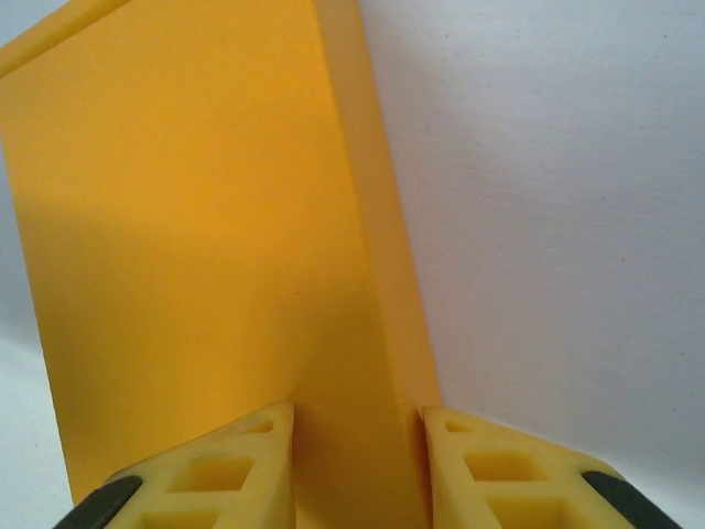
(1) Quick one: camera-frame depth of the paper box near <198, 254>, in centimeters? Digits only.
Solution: 10.2
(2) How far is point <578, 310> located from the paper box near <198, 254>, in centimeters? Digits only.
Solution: 9.0
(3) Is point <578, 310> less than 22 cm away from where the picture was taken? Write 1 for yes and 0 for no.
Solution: 1
